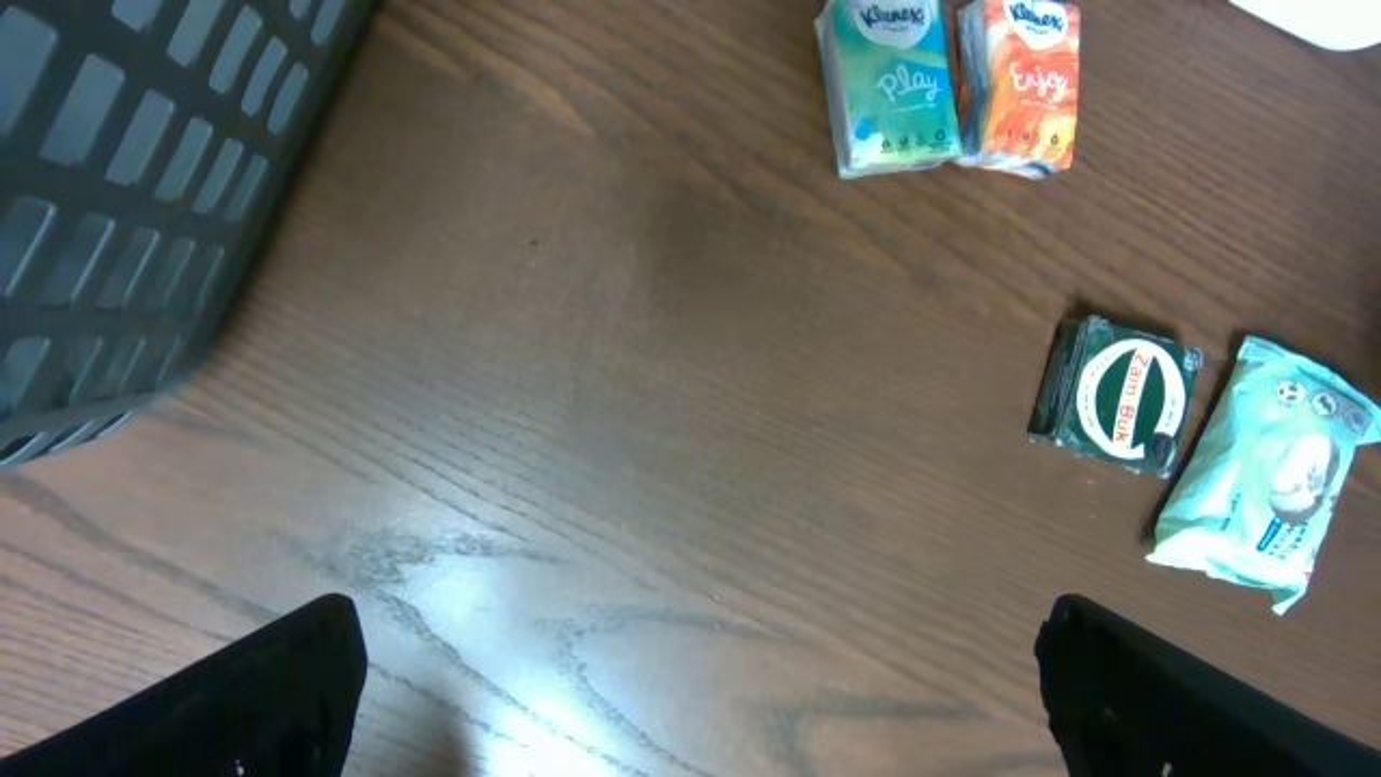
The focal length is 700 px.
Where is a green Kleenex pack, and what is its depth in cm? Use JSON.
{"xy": [885, 42], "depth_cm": 29.9}
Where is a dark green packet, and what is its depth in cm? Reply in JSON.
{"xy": [1118, 370], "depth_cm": 32.3}
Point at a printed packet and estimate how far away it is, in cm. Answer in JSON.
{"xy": [1019, 33], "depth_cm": 30.2}
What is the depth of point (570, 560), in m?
0.321
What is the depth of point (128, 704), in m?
0.064
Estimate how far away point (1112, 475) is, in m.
0.351
